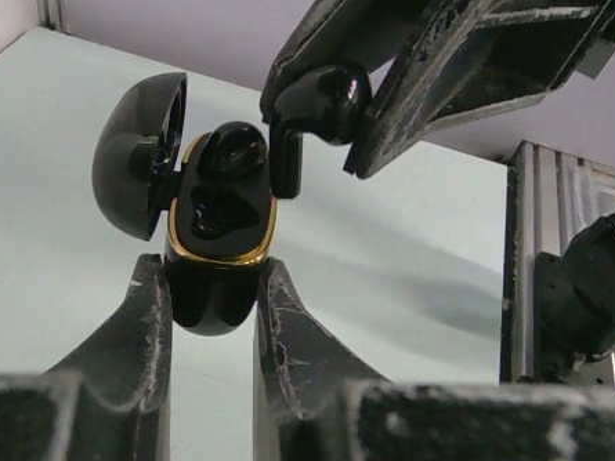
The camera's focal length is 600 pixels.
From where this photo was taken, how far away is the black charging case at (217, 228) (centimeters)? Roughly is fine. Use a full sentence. In this image, the depth of the black charging case at (217, 228) is roughly 12 centimeters.
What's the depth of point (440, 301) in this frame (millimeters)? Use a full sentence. The distance between the lens and point (440, 301) is 637 millimeters.
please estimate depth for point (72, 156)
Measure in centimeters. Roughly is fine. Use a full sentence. Along the camera's viewing axis, point (72, 156) is 67 centimeters out.
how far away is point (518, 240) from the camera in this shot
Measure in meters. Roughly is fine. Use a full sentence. From the lens, point (518, 240) is about 0.72 meters away.
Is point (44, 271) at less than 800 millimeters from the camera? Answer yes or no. Yes
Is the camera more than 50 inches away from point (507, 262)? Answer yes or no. No
